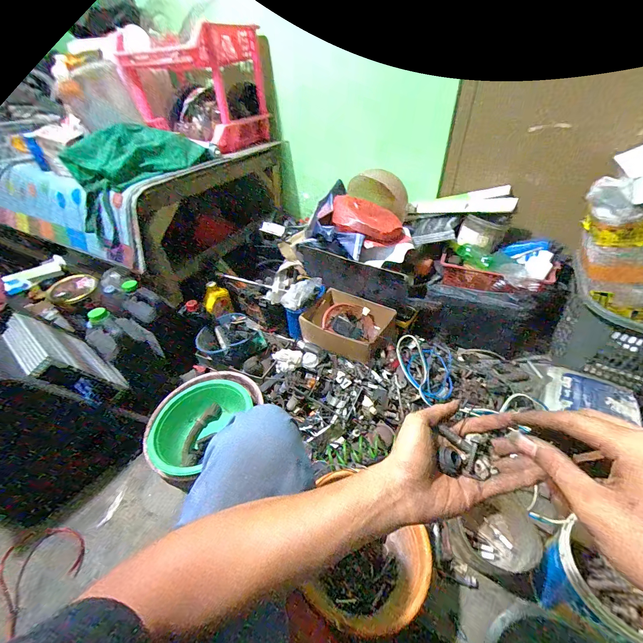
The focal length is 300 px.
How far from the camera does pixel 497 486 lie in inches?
11.51

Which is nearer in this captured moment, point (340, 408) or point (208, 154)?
point (340, 408)

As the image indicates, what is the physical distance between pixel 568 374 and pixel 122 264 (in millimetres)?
1425

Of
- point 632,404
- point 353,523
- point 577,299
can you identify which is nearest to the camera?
point 353,523

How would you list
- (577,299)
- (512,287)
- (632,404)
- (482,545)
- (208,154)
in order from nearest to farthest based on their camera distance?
(482,545) < (632,404) < (577,299) < (512,287) < (208,154)

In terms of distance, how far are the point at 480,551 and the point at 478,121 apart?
3.923 feet

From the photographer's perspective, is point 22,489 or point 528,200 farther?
point 528,200

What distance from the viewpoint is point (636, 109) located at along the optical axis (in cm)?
82.2

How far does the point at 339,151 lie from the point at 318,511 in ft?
4.740

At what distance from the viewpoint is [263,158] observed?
1266mm

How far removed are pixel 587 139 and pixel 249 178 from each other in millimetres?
1153

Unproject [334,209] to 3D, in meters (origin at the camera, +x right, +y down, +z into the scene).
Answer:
(0.042, -0.375, 1.006)

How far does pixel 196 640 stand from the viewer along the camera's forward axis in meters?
0.234

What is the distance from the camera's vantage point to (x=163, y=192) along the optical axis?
0.929 metres

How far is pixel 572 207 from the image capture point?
0.993 metres

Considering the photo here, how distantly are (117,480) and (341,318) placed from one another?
796 mm

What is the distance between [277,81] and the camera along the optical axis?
3.858 ft

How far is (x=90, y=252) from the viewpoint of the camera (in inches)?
39.94

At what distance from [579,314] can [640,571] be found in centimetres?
88.0

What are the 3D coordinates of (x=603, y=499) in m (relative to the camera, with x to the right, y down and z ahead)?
(0.178, 0.113, 0.190)

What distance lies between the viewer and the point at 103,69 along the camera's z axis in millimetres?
995

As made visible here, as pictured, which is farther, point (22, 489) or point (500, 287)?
point (500, 287)

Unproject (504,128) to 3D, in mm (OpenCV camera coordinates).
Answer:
(585, -615, 958)
